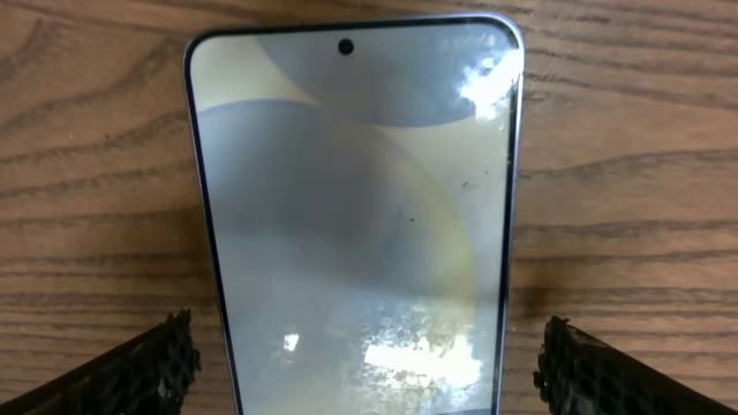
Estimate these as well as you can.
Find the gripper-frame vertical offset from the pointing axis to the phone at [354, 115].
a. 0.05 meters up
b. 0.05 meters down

a

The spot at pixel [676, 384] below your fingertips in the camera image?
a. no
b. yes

b

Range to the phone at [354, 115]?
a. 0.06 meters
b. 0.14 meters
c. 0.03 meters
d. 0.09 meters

d

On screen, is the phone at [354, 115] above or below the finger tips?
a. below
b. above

b

